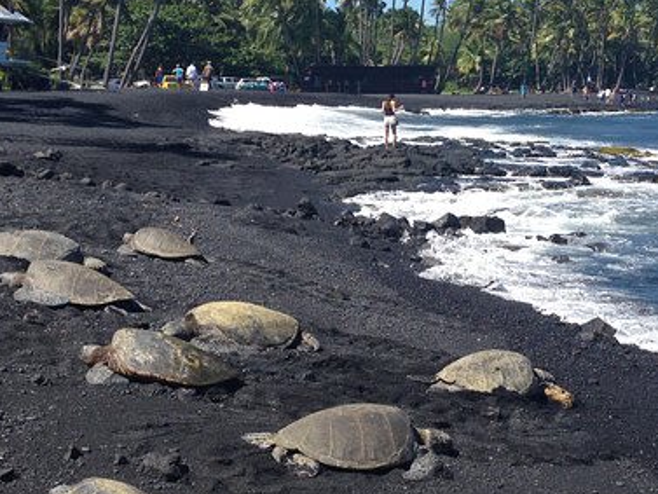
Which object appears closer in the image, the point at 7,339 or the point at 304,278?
the point at 7,339

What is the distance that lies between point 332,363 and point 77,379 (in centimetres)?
215

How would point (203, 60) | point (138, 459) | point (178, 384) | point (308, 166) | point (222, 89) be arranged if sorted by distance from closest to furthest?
point (138, 459) < point (178, 384) < point (308, 166) < point (222, 89) < point (203, 60)

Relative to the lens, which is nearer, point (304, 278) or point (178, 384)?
point (178, 384)

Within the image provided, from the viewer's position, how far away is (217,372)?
7391 millimetres

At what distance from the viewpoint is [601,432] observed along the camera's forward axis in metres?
7.52

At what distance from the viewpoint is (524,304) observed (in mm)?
11512

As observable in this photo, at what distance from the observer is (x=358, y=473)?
6251mm

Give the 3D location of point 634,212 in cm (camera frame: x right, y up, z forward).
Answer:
(601, 68, 1924)

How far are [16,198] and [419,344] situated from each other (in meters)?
6.43

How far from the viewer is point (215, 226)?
14.1 m

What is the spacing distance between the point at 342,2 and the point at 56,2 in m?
22.5

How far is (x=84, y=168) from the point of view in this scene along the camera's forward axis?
18857mm

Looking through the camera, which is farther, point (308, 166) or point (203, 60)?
point (203, 60)

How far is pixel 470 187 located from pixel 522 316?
1213 centimetres

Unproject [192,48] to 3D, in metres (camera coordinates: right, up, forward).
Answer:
(-8.22, 12.09, 61.23)

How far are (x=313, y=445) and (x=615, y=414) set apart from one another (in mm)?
2920

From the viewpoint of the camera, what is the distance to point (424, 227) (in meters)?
16.7

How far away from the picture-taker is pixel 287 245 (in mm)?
13891

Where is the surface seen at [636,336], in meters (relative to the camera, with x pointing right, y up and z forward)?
(3.19, -0.93, 10.22)

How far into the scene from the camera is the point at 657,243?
51.5 ft

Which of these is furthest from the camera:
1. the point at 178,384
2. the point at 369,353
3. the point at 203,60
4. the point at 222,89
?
the point at 203,60

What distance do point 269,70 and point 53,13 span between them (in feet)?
48.6
